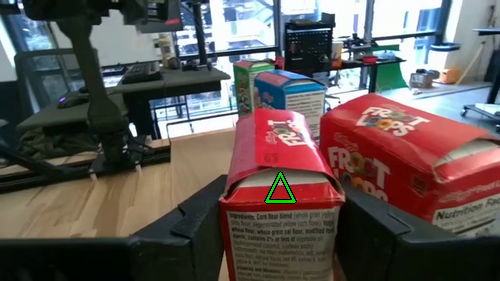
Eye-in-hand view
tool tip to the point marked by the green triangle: 2.9 cm
